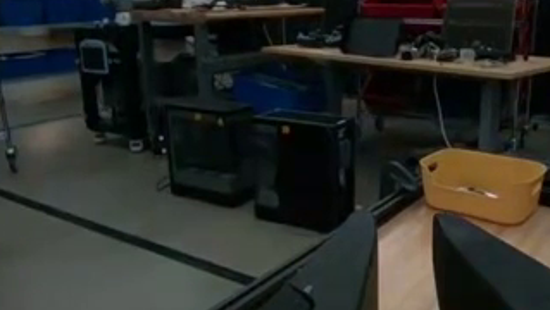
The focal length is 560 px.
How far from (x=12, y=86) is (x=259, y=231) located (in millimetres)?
3370

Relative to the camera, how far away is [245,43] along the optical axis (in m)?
3.971

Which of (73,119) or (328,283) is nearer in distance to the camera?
(328,283)

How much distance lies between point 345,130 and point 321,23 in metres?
1.965

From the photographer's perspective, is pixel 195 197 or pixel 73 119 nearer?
pixel 195 197

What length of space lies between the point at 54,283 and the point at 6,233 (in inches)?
25.90

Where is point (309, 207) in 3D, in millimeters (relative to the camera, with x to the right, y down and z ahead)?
(173, 253, 2713)

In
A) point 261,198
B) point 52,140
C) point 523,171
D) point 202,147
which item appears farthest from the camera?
point 52,140

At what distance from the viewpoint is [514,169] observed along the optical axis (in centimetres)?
71.9

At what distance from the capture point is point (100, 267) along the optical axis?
2459mm

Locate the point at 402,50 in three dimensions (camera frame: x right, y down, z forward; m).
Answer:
(0.694, -0.566, 2.958)

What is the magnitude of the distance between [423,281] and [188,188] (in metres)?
2.729

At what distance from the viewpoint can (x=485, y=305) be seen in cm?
7.5

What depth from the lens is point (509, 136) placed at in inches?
123.84

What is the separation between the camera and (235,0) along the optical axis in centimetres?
407.8

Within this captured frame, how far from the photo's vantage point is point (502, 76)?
7.769ft

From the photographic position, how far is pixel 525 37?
10.353 feet

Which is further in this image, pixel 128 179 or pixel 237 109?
pixel 128 179

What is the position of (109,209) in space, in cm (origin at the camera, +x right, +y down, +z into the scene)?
(-86.0, 28.5, 311.2)

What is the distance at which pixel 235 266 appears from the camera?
2397 mm

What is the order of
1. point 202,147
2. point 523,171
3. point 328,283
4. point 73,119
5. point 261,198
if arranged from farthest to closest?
point 73,119 → point 202,147 → point 261,198 → point 523,171 → point 328,283

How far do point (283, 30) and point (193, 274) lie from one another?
83.78 inches

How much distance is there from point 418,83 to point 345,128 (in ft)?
3.050
